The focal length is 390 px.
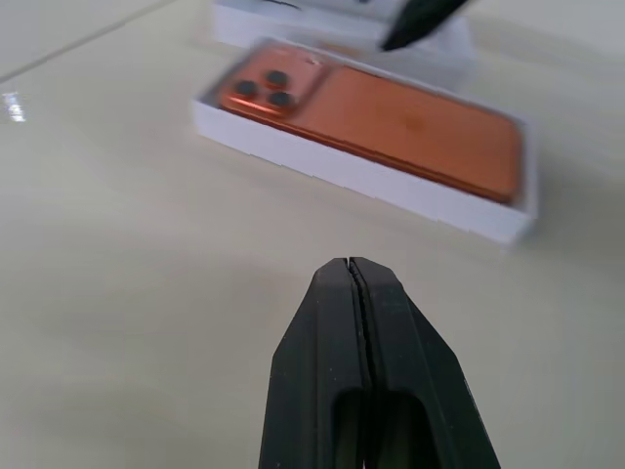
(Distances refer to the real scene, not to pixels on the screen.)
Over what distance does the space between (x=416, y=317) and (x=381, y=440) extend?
0.071 ft

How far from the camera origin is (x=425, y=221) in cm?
19.0

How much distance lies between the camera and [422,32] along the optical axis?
8.65 inches

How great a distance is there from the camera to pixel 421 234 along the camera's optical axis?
0.604 feet

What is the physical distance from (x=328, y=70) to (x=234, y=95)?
6.3 cm

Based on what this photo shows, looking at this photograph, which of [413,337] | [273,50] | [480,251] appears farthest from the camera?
[273,50]

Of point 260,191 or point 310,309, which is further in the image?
point 260,191

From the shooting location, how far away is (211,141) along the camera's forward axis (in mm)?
206

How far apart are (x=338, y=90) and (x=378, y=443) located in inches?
7.52

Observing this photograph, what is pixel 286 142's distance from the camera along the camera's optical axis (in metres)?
0.19

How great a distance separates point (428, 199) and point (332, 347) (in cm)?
13.8

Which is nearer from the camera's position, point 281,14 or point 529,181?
point 529,181

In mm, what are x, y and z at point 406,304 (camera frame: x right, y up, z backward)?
(17, -13, -72)

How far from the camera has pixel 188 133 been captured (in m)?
0.21

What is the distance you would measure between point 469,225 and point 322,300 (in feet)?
0.45

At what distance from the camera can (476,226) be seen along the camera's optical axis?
18.7 centimetres

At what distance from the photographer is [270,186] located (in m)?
0.19

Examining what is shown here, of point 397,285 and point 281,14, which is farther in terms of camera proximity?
point 281,14

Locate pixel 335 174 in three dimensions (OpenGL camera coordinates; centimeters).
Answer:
(1.1, 3.1, -19.4)

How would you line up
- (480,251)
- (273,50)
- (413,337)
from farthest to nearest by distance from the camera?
1. (273,50)
2. (480,251)
3. (413,337)

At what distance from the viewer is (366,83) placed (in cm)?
22.4

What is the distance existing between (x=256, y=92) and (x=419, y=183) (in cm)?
9.5

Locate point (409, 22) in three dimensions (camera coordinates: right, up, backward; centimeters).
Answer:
(5.5, 12.1, -21.7)
